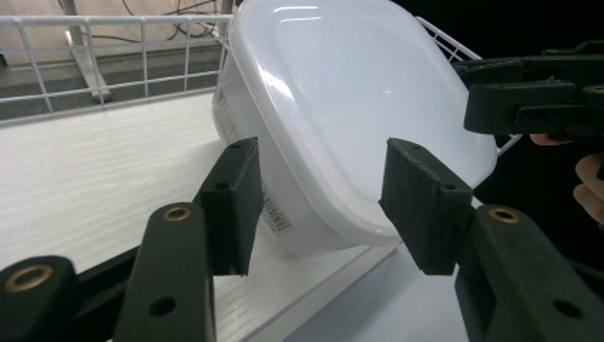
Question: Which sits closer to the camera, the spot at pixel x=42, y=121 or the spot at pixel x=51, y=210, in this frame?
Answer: I'd say the spot at pixel x=51, y=210.

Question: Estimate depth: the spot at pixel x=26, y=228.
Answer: It's 0.127 meters away.

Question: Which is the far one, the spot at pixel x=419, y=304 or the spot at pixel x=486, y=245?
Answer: The farther one is the spot at pixel x=419, y=304.

